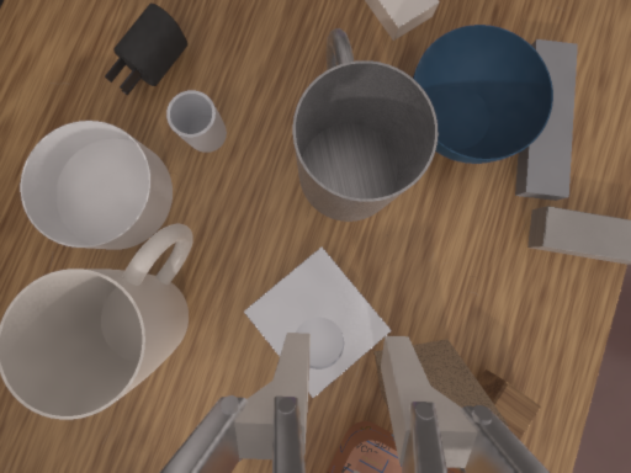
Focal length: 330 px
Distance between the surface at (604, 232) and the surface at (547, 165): 5.8 cm
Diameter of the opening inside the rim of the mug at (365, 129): 7.0 cm
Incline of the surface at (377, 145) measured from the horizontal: 0°
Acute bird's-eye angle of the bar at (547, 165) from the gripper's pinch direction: 85°
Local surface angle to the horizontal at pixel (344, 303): 0°
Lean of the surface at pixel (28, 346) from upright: 2°
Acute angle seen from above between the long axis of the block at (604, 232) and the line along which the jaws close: 8°
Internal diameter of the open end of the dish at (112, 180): 7.9 cm
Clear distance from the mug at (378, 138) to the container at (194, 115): 5.7 cm
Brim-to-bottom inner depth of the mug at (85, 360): 6.9 cm
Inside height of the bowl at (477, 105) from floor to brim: 3.7 cm
